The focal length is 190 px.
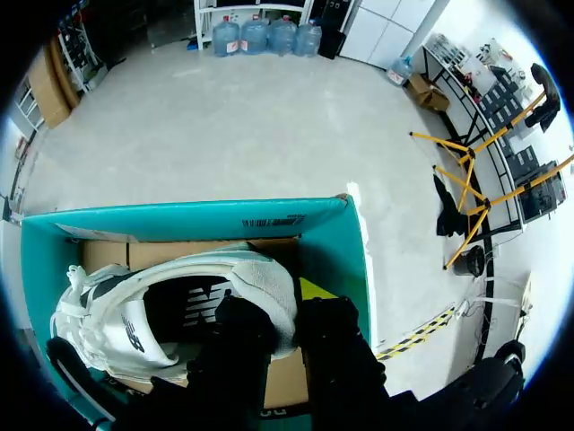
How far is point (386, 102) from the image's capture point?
157.4 cm

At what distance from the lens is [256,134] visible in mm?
1187

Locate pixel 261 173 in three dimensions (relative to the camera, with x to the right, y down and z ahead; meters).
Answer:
(-0.160, -0.228, 1.114)

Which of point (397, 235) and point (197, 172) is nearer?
point (197, 172)

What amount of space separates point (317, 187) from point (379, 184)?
0.48m

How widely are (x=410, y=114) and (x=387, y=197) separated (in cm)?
126.9

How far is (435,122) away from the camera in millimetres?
1718

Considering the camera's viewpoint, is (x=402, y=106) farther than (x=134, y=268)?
Yes

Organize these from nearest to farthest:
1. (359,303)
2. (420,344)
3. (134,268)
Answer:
(359,303), (134,268), (420,344)

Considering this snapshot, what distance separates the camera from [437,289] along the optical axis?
1097mm

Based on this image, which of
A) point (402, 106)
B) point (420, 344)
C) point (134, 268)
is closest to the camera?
point (134, 268)

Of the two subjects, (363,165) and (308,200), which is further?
(363,165)

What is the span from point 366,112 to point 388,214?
950 mm

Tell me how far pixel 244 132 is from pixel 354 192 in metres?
0.83

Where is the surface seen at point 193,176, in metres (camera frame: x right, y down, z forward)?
(-0.578, -0.216, 1.041)

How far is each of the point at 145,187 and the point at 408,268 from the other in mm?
1863

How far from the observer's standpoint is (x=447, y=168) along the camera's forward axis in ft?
4.90

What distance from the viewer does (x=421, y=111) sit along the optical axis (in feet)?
5.61

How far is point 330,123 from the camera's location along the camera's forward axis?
4.340ft

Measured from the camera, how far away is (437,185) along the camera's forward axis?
4.471ft

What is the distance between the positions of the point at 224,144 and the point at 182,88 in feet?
2.82

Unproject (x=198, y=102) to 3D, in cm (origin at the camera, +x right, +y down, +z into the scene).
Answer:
(-71.2, -86.6, 120.7)

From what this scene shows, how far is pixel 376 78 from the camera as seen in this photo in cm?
171.6
